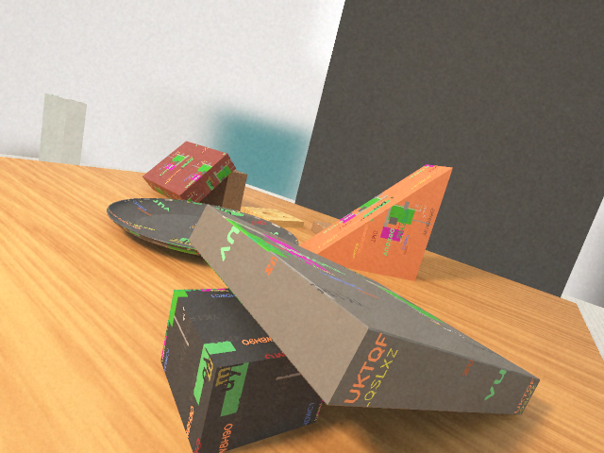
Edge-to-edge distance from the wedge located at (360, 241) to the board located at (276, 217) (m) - 0.072 m
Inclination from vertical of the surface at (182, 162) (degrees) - 43°
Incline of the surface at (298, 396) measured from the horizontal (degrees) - 90°
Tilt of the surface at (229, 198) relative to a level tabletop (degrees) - 90°
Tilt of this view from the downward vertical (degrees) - 79°
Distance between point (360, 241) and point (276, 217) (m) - 0.165 m
